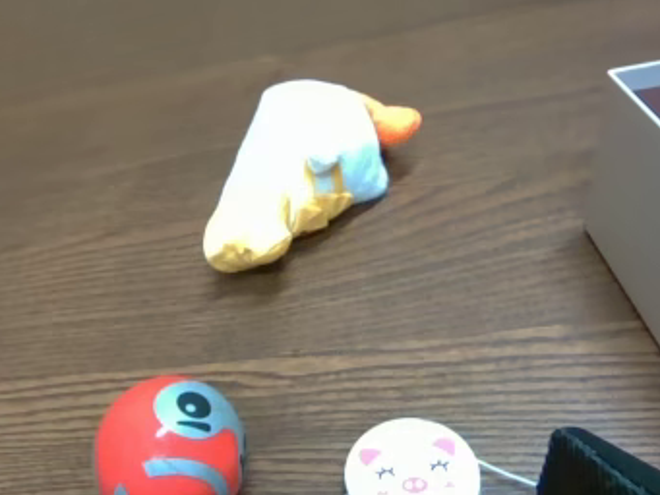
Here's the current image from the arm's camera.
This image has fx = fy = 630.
Tell me how far into the scene the spot at column 490, row 424 sits, measured from the camera. Measure in cm. Reply in plain English.
In this image, the depth of the spot at column 490, row 424 is roughly 27.1 centimeters.
I wonder if the spot at column 525, row 312 is further away from the camera than the spot at column 173, row 246. Yes or no?
no
As seen in the photo, which lies farther from the camera: the spot at column 148, row 397 or the spot at column 486, row 254? Reply in plain English.
Between the spot at column 148, row 397 and the spot at column 486, row 254, the one lying at greater depth is the spot at column 486, row 254.
Quick one: depth of the spot at column 235, row 182? Measure in cm. Reply in plain English.
The estimated depth of the spot at column 235, row 182 from the camera is 35.1 centimeters.
What's the camera depth reading for the spot at column 339, row 132? Measure in cm. Reply in plain English.
The spot at column 339, row 132 sits 35.2 centimeters from the camera.
The spot at column 339, row 132 and the spot at column 490, row 424: distance? Measure in cm. Reply in plain English.
Measured point to point, the spot at column 339, row 132 and the spot at column 490, row 424 are 17.0 centimeters apart.
